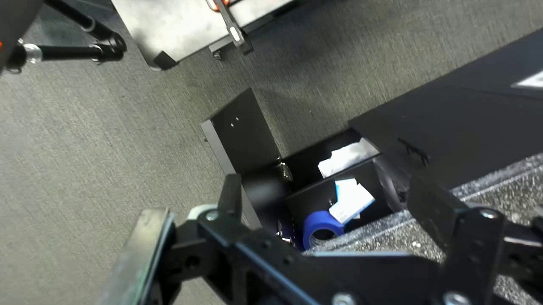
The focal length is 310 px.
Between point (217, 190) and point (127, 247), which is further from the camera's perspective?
point (217, 190)

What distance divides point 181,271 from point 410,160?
0.655m

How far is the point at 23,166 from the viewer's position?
4.635ft

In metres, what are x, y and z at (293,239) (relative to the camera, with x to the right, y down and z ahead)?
(0.050, 0.211, 0.770)

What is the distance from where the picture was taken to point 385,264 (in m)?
0.092

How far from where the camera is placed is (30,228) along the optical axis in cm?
149.9

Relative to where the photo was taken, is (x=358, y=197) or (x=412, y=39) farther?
(x=412, y=39)

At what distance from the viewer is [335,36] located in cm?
120.2

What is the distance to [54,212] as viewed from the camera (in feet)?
4.830

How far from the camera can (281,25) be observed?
1.203 m

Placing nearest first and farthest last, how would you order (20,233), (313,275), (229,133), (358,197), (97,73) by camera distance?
(313,275) < (229,133) < (358,197) < (97,73) < (20,233)

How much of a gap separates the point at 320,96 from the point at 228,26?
824 mm

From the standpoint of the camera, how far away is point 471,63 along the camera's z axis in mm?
1198

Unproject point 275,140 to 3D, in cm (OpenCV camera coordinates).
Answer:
(0.8, -5.6, 132.8)

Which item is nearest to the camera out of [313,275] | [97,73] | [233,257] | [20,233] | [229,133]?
[313,275]

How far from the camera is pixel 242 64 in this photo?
1252mm

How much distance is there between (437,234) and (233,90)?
120.8cm

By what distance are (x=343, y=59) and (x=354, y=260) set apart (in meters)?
1.227

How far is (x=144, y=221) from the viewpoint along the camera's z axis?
104mm

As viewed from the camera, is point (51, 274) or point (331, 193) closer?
point (331, 193)

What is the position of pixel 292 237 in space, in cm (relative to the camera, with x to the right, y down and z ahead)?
(4.6, 20.5, 76.8)

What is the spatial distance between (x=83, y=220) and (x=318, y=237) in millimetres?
1219

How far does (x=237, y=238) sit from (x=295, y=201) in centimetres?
75.5
